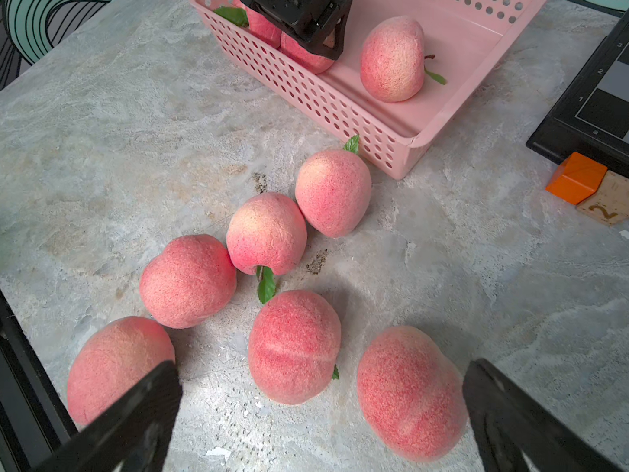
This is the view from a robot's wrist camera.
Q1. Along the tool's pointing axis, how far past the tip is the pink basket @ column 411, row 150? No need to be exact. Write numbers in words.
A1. one hundred eighty-five millimetres

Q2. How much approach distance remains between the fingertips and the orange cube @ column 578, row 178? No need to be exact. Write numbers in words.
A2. one hundred eighty-six millimetres

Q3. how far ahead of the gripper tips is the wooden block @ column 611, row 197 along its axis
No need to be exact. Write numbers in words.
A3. one hundred seventy millimetres

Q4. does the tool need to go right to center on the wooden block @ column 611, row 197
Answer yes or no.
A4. yes

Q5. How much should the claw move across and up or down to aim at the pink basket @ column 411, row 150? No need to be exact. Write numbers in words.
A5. eighty-one millimetres to the right, then eighteen millimetres up

